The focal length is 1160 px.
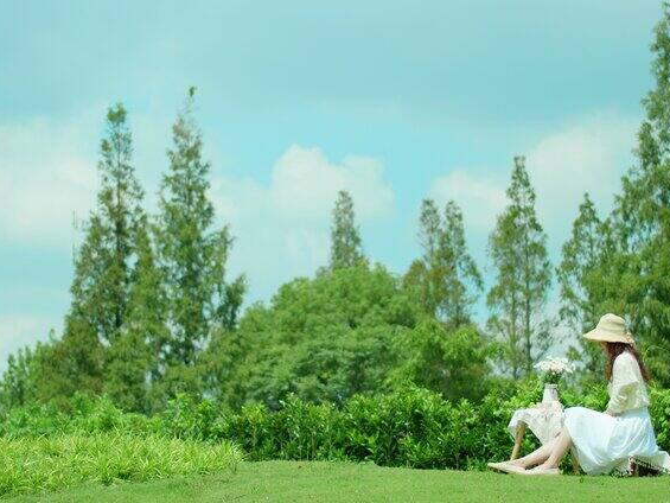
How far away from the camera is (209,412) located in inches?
705

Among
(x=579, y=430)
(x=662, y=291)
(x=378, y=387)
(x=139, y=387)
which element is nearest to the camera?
(x=579, y=430)

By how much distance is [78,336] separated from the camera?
3694 cm

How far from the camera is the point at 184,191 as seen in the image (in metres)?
39.5

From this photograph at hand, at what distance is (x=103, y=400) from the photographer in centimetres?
1971

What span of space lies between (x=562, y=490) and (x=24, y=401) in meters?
35.0

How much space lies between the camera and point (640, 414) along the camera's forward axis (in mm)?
11792

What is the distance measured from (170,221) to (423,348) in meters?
9.67

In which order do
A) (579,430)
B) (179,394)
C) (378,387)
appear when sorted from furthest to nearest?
1. (378,387)
2. (179,394)
3. (579,430)

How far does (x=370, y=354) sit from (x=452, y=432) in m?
31.3

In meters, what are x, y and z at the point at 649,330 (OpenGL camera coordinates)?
(7.99, -2.01, -29.20)

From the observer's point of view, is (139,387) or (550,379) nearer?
(550,379)

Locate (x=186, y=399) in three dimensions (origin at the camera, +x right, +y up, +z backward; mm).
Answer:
(-2435, -2426, -19052)

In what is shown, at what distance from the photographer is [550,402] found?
1243cm

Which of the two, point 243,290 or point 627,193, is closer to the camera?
point 627,193

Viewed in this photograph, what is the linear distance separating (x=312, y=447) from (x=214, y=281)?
2175 cm

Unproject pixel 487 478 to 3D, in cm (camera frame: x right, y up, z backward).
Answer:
(152, -226, -1147)

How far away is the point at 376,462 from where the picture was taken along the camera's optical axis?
16.1m

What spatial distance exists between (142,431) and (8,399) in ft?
87.6

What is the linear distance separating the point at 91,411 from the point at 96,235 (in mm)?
19558

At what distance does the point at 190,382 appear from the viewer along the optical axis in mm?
35811

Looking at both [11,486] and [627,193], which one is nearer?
[11,486]

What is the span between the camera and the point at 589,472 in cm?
1183
